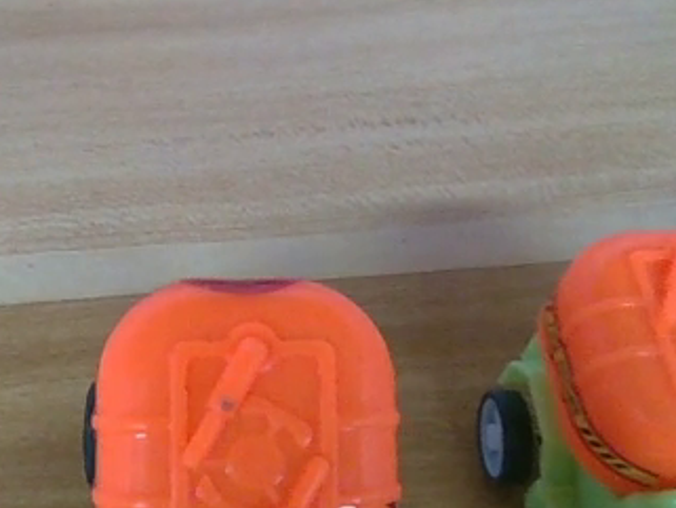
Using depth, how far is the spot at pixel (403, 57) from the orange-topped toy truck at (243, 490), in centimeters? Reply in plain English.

approx 12.3cm

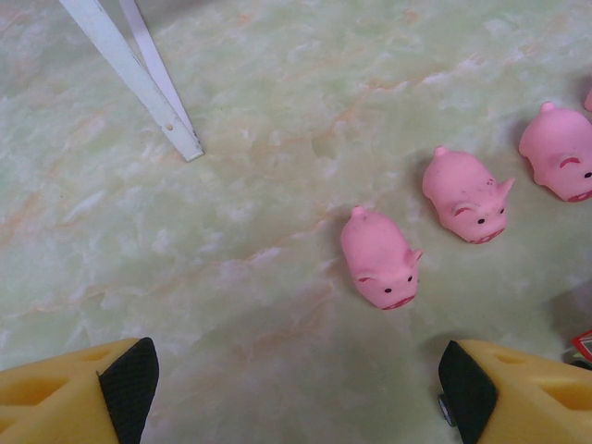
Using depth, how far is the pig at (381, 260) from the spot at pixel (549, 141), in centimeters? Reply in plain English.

approx 10.4cm

